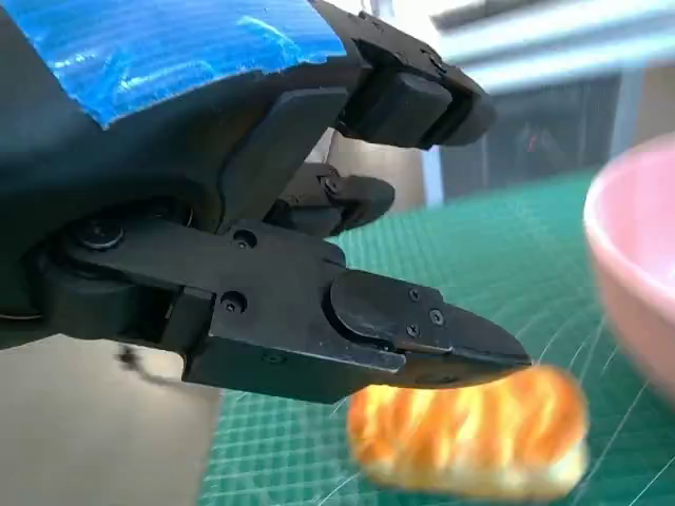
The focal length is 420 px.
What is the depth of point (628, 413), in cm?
20.9
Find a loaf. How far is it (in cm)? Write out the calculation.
Location: (469, 432)
Opposite edges: (348, 433), (587, 433)
Size in the image = 587 - 348 = 239 px
True size ≈ 10.7 cm
Distance from the camera = focal length * true size / size in the image = 420 * 10.7 / 239 = 18.8 cm
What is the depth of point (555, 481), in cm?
17.5
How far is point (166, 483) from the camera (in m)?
0.235
